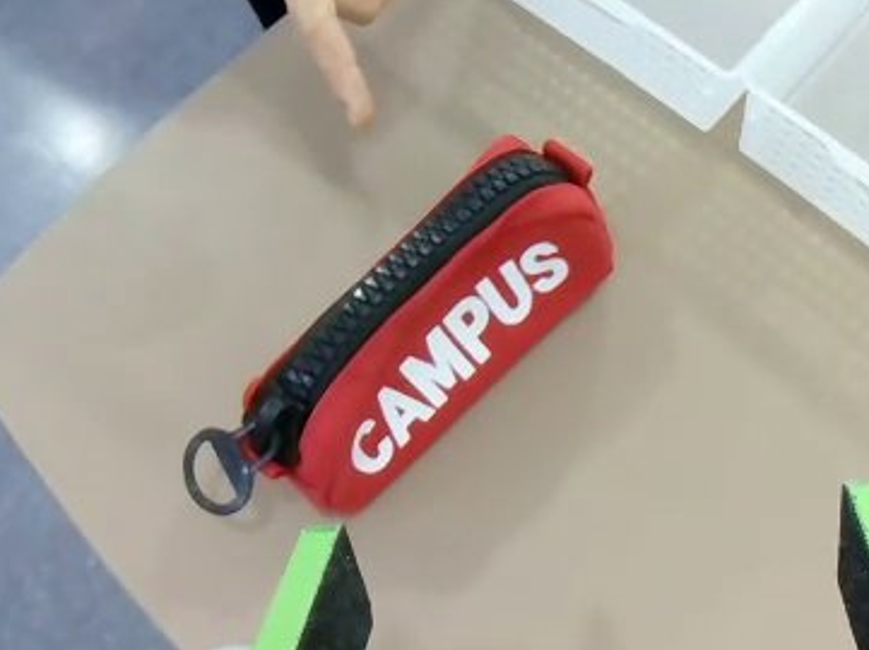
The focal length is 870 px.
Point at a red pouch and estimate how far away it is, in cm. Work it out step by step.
Position in the image: (511, 253)
Opposite edges: (279, 476), (590, 172)
Apparent size = √((590 - 279)² + (476 - 172)²) = 435 px
Actual size ≈ 21.4 cm
Depth = focal length · actual size / apparent size = 870 · 21.4 / 435 = 42.8 cm
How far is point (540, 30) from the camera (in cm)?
56.8
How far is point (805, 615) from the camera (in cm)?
42.1
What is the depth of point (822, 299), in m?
0.493
